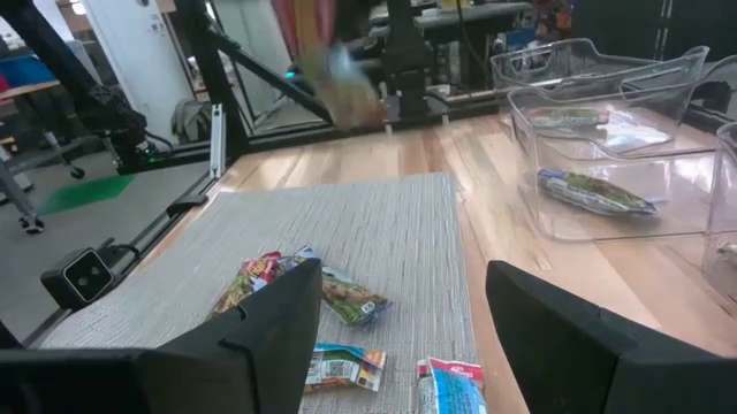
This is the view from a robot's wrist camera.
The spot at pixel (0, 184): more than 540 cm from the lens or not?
no
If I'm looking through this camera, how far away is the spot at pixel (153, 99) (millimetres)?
3677 mm
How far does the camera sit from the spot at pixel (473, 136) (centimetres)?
62.1 cm
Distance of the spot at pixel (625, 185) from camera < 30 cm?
no
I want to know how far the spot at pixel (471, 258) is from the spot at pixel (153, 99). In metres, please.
4.165 m
